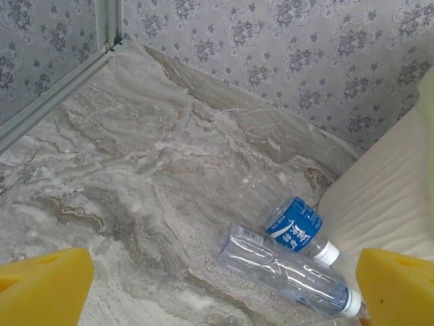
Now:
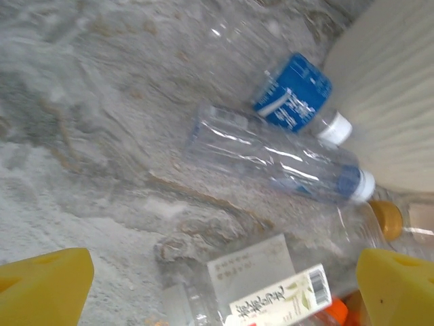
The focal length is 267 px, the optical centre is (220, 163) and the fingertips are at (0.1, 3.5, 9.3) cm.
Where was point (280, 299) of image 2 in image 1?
out of view
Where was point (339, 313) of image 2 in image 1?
out of view
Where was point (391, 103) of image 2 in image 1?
[362, 237]
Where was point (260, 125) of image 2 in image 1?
[272, 243]
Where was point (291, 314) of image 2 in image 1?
out of view
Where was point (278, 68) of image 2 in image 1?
[285, 206]
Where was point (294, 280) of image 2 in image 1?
out of view
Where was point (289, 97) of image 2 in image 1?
[292, 226]
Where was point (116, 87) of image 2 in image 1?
[174, 206]
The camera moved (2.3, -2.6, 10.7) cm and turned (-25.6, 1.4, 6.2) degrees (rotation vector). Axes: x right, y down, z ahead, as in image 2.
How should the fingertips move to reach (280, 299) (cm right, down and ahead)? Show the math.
Same point in image 1: out of view, so can't triangulate
Depth ≈ 19.8 cm
Right of the camera = (x - centre x) × depth / focal length = (280 - 220) × 19.8 / 267 = 4.4 cm
Down from the camera = (y - centre y) × depth / focal length = (299 - 163) × 19.8 / 267 = 10.1 cm
From the fingertips = (right, down, depth) - fingertips = (4.4, 10.1, 19.8) - (0.1, 3.5, 9.3) = (4.3, 6.6, 10.5) cm
Is that point where the fingertips would close? no
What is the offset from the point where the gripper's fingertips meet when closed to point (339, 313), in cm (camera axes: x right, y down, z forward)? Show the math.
Same point in image 1: out of view, so can't triangulate
Depth ≈ 22.8 cm
Right of the camera ≈ 10.3 cm
Down from the camera ≈ 13.0 cm
From the fingertips = (right, down, depth) - fingertips = (10.3, 13.0, 22.8) - (0.1, 3.5, 9.3) = (10.2, 9.5, 13.5) cm
Is that point where the fingertips would close? no
